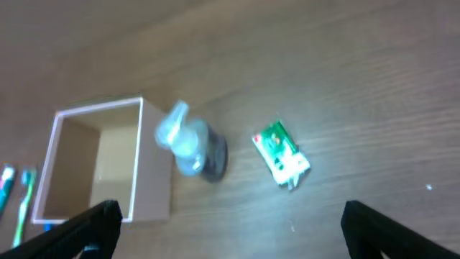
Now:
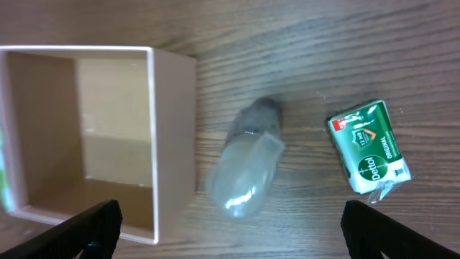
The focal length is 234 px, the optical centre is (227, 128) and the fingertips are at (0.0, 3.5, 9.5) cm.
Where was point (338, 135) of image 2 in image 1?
[258, 145]
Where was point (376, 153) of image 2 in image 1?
[282, 150]
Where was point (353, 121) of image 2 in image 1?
[264, 134]
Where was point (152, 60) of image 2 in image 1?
[142, 109]
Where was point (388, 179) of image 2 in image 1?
[295, 169]
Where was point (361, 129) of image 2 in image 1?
[270, 138]
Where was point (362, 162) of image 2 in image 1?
[276, 160]
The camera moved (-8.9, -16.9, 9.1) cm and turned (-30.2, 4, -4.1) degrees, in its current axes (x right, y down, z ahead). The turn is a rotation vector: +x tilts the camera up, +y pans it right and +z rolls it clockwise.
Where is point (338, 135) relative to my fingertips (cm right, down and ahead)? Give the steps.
In image 1: (258, 145)
Lens distortion: small
Without the rotation = (258, 145) rotated by (30.2, -4, 4.1) degrees = (247, 16)
Shift in y = 16 - 135 = -119 px
Pixels from centre = 16 - 128 = -112 px
Depth = (focal length * move down - pixels from centre * move ahead) / shift = (234 * (-16.9) - (-112) * 9.1) / (-119) = (-3954.6 - (-1019.2)) / (-119) = -2935.4 / (-119) = 24.7 cm
Right of the camera = (x - centre x) * depth / focal length = (338 - 227) * 24.7 / 234 = 11.7 cm
Down from the camera = (y - centre y) * depth / focal length = (135 - 128) * 24.7 / 234 = 0.7 cm
From the fingertips = (right, down, depth) - fingertips = (11.7, 0.7, 24.7) - (0.0, 3.5, 9.5) = (11.7, -2.8, 15.2) cm
If I closed now, would that point be between the fingertips? no
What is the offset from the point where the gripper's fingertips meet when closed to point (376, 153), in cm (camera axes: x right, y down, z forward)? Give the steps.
In image 1: (282, 150)
Lens distortion: small
Without the rotation = (282, 150) rotated by (30.2, -4, 4.1) degrees = (272, 24)
Shift in y = 24 - 153 = -129 px
Pixels from centre = 24 - 128 = -104 px
Depth = (focal length * move down - pixels from centre * move ahead) / shift = (234 * (-16.9) - (-104) * 9.1) / (-129) = (-3954.6 - (-946.4)) / (-129) = -3008.2 / (-129) = 23.3 cm
Right of the camera: about 15.0 cm
Down from the camera: about 2.5 cm
From the fingertips = (right, down, depth) - fingertips = (15.0, 2.5, 23.3) - (0.0, 3.5, 9.5) = (15.0, -1.0, 13.8) cm
If I closed now, would that point be between the fingertips? no
